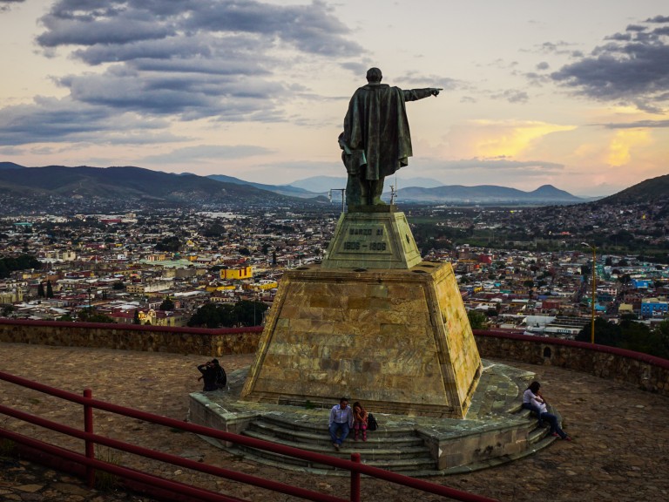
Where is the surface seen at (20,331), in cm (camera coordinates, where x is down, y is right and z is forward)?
(187, -728, 1600)

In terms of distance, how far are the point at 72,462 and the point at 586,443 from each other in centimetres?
712

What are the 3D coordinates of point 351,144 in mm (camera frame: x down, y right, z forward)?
(-1762, 280, 11391)

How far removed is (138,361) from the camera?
14.4 metres

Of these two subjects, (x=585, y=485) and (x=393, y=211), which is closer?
(x=585, y=485)

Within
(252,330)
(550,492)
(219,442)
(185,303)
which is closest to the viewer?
(550,492)

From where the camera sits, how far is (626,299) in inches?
1983

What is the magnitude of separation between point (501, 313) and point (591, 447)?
36022mm

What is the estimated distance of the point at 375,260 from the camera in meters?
11.0

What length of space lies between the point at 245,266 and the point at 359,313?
60138 mm

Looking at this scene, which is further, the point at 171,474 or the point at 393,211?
the point at 393,211

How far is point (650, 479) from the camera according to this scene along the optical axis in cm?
827

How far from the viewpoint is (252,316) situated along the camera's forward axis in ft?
115

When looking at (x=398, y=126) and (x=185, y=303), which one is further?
(x=185, y=303)

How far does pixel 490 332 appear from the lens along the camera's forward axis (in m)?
15.0

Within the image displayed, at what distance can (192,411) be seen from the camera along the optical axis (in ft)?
34.0

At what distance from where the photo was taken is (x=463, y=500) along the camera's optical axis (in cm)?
416

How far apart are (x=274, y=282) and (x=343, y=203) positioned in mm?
46932

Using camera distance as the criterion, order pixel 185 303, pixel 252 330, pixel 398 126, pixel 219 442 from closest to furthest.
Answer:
pixel 219 442 < pixel 398 126 < pixel 252 330 < pixel 185 303

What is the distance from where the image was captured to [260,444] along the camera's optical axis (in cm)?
442

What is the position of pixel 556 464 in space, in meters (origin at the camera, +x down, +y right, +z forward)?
(2.73, 2.84, 8.84)

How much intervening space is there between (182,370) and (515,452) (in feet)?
22.8

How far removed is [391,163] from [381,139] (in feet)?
1.43
